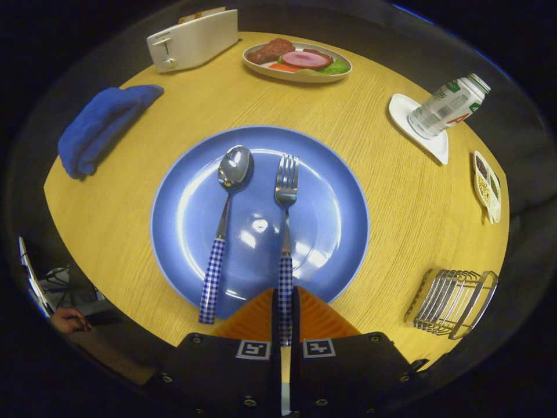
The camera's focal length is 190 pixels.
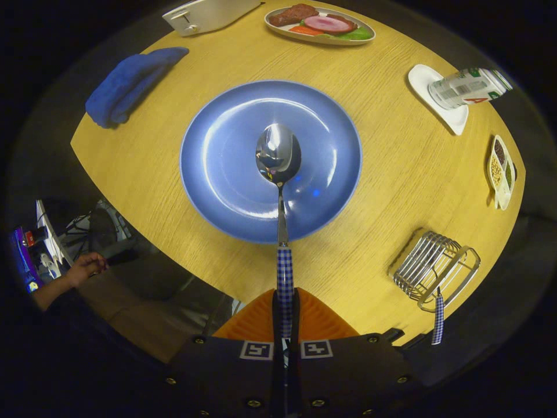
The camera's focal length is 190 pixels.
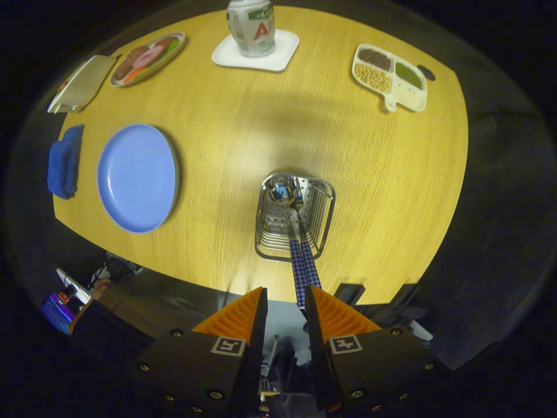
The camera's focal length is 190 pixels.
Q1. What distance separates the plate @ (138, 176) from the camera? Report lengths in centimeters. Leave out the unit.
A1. 26.9

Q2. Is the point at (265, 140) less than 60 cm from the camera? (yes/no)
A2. yes

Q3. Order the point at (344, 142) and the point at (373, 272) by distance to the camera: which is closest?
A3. point at (344, 142)

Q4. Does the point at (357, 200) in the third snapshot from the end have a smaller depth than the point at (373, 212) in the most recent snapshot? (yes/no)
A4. yes

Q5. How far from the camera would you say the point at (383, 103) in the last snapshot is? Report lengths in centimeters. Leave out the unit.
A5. 23.7

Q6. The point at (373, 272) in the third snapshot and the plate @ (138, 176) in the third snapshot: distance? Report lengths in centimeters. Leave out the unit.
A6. 49.8

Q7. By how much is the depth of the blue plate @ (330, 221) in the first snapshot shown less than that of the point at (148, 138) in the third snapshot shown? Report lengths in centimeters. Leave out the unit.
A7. 6.0

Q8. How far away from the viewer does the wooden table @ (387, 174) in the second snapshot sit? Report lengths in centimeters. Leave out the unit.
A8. 21.7

